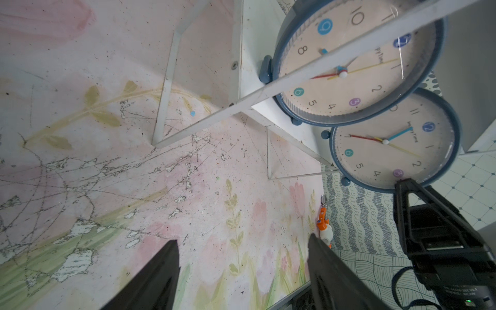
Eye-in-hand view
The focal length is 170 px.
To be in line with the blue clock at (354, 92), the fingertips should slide 10.6 cm to the right.
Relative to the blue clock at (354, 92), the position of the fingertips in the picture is lower.
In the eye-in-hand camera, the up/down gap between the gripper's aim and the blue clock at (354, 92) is 6.0 cm up.
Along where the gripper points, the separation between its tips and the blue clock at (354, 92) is 11.2 cm.
